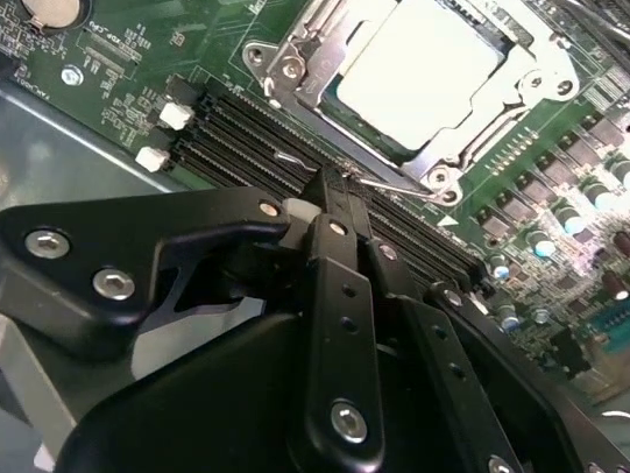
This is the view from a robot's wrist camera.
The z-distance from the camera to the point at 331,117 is 17.0 cm.
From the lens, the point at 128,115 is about 17.4 cm away.
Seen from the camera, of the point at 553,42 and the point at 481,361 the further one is the point at 553,42.
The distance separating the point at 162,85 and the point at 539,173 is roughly 14.7 cm.
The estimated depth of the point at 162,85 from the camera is 16.7 cm.
